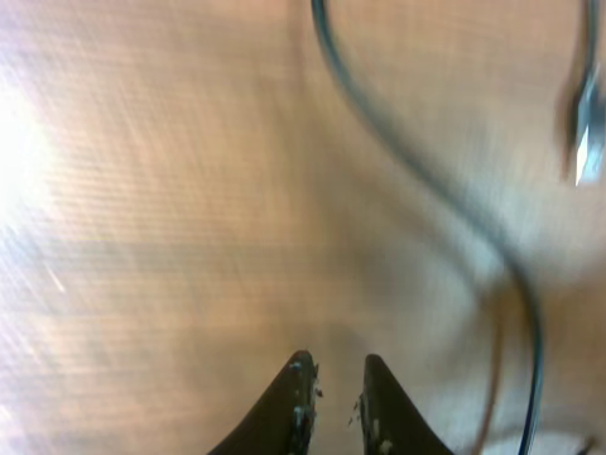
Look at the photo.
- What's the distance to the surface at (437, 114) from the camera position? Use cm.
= 12.7
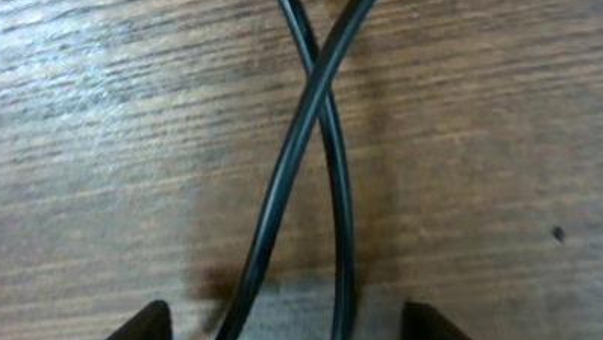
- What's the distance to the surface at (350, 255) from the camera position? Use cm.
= 9.7
